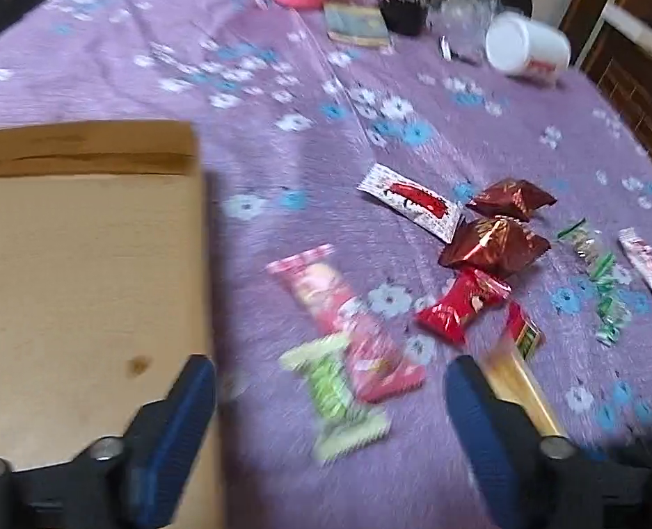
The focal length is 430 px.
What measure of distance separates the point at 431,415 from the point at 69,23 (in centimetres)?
52.3

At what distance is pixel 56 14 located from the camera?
0.38m

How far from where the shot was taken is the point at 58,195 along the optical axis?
0.23 m

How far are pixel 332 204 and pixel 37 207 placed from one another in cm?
19.6

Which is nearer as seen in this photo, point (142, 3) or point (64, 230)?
point (64, 230)

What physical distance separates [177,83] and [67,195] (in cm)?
15.0

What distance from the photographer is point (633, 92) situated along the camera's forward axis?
3.257 ft

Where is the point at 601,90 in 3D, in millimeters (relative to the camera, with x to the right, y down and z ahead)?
(938, -584, 1149)

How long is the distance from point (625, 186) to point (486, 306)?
32.0 cm

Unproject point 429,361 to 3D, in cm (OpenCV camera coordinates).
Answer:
(5.7, 5.4, 23.0)

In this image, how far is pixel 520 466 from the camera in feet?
0.23

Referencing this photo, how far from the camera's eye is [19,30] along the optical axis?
347 mm

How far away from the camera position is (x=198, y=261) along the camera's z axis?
0.20 metres

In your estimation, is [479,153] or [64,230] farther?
[479,153]

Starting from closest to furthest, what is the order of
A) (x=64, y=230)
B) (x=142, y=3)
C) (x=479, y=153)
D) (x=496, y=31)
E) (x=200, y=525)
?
(x=200, y=525)
(x=64, y=230)
(x=479, y=153)
(x=142, y=3)
(x=496, y=31)

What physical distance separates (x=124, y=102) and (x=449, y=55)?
0.41 m

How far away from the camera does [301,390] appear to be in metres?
0.20

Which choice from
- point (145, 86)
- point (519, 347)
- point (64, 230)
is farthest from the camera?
point (145, 86)

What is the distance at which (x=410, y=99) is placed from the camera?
401 millimetres

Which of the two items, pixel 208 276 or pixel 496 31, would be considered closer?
pixel 208 276

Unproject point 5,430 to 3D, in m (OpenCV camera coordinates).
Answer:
(-0.149, 0.079, 0.146)

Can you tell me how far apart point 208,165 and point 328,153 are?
0.296 ft

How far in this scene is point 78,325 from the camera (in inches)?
7.47
